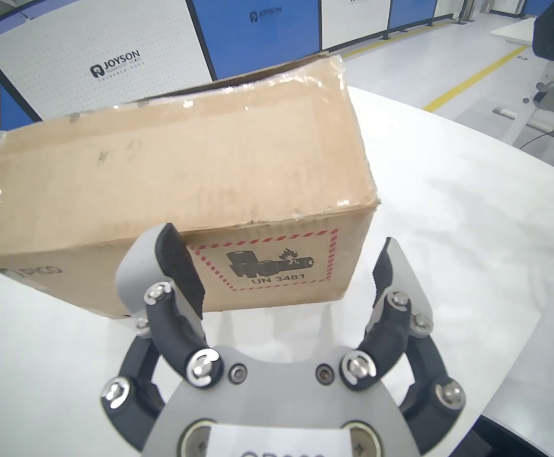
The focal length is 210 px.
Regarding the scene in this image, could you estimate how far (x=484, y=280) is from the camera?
23.1 centimetres

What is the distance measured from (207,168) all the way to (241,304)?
16.2 centimetres

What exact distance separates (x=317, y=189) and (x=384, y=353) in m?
0.08

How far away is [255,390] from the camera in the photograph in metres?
0.06

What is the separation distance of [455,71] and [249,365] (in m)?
3.30

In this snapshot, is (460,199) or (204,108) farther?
(460,199)

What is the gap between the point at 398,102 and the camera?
0.49 m

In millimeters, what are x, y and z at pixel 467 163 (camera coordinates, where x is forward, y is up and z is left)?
(345, 114, -323)

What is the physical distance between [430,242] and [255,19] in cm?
273.7

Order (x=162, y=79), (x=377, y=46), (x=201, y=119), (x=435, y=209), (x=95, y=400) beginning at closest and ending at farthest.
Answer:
(x=201, y=119) → (x=95, y=400) → (x=435, y=209) → (x=162, y=79) → (x=377, y=46)

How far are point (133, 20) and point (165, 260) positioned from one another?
2.45 metres

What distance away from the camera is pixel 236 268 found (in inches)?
6.07

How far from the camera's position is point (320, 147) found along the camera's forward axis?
4.83 inches

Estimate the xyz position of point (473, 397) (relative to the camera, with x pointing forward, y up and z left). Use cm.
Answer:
(16.9, -15.7, -17.6)

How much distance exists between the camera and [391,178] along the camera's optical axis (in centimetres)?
34.6

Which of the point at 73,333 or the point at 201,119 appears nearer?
the point at 201,119

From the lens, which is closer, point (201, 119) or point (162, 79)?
point (201, 119)

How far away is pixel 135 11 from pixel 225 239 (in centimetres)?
244.0

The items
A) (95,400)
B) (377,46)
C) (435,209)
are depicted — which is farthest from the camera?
(377,46)

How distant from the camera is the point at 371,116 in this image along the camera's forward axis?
466 mm

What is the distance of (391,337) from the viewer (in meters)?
0.07

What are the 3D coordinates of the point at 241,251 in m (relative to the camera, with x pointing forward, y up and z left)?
(0.132, -0.015, 0.026)

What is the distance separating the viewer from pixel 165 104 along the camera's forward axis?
14.7cm
